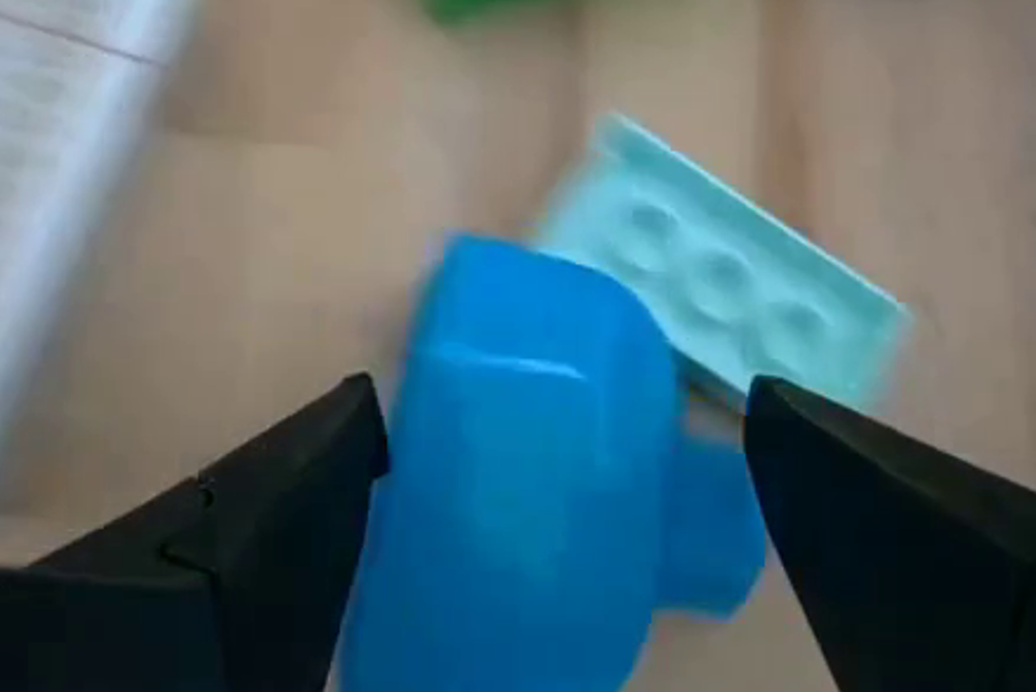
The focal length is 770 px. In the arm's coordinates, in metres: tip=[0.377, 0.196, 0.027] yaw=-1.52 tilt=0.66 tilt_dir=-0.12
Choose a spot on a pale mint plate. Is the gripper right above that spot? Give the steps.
Pale mint plate: at (768, 310)
Going straight down, the gripper lands at: (560, 406)
Offset right in the picture ≈ 0.040 m
Offset up in the picture ≈ 0.019 m
Picture right, in the arm's axes = (cos(yaw), sin(yaw)) = (cos(-1.52), sin(-1.52)) = (0.051, -0.999)
Picture up, in the arm's axes = (-sin(yaw), cos(yaw)) = (0.999, 0.051)
Move = offset right × picture right + offset up × picture up = 0.040 × (0.051, -0.999) + 0.019 × (0.999, 0.051) = (0.021, -0.039) m
Target = tip + move = (0.377, 0.196) + (0.021, -0.039) = (0.398, 0.157) m
Length of the move = √(0.021² + (-0.039)²) = 0.044 m
Lined up (within 0.02 m)? 0.044 ≥ 0.02, so no
